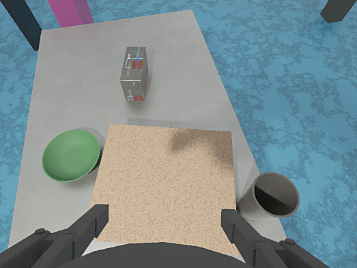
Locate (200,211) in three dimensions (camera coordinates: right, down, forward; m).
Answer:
(0.036, 0.125, 0.329)

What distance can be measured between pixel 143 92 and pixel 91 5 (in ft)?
6.410

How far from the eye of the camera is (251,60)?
64.02 inches

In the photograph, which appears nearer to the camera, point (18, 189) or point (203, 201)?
point (203, 201)

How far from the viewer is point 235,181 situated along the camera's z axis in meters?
0.439

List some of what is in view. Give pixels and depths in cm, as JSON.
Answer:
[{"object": "bowl", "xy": [70, 156], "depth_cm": 45.1}, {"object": "box", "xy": [167, 186], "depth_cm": 34.7}, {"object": "cup", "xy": [270, 197], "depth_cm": 38.6}]

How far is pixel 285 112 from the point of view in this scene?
1.388m

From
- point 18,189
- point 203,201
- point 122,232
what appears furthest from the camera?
point 18,189

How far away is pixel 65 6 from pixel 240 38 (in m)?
1.289

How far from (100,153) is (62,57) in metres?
0.358

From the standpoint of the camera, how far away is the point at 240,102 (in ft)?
4.662

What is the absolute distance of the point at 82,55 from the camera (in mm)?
620

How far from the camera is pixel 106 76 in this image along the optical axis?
580 mm

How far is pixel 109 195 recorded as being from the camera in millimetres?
336

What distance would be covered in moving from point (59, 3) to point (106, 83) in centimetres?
91.2

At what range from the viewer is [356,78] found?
1.551m

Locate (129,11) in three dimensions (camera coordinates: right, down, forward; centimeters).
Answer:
(-44.8, -112.2, 191.9)
